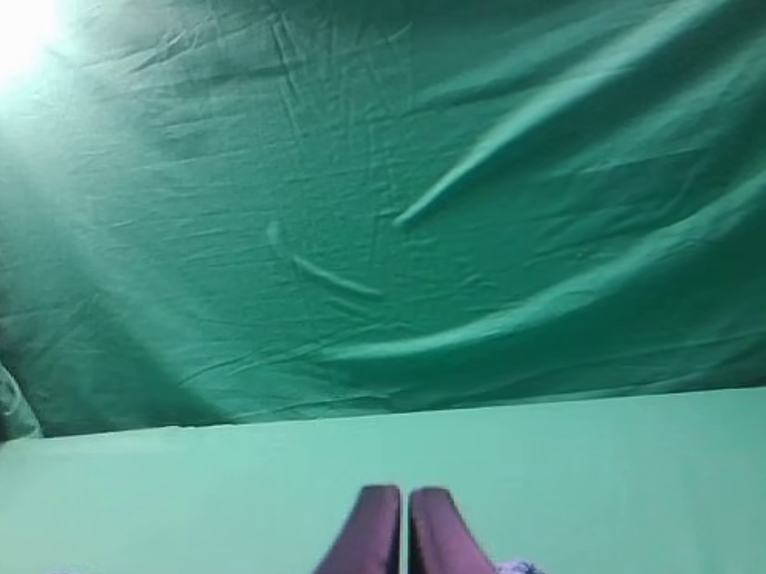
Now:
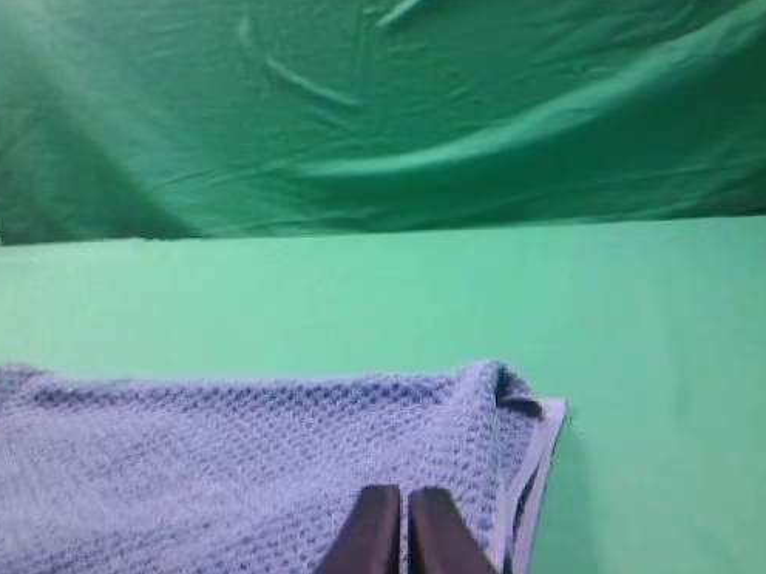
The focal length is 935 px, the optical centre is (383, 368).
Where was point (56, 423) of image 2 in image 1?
out of view
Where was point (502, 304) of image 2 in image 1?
[527, 501]
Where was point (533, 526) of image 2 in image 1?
out of view
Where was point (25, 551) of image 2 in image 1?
out of view
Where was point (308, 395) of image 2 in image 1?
out of view
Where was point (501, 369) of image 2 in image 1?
[529, 570]
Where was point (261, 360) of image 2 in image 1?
[295, 564]
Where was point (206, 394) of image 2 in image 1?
out of view
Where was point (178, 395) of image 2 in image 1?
out of view
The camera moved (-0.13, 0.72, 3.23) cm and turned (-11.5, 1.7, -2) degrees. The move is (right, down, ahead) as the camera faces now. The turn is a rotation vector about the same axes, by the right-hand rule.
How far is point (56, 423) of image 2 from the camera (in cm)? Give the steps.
Same point in image 1: out of view, so can't triangulate
Depth by eye ≈ 53.8 cm
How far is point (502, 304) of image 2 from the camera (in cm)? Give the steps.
Same point in image 1: (527, 501)
Lens distortion: small
With the camera's turn undone = (527, 501) rotated by (11.5, -1.7, 2) degrees = (496, 317)
Parallax in y = 317 − 304 = 13 px
Pixels from centre = 317 − 368 = -51 px
Depth = (focal length × move down − pixels from centre × move ahead) / parallax = (935 × 0.72 − (-51) × 3.23) / 13 = (673.2 − (-164.73)) / 13 = 837.93 / 13 = 64.5 cm
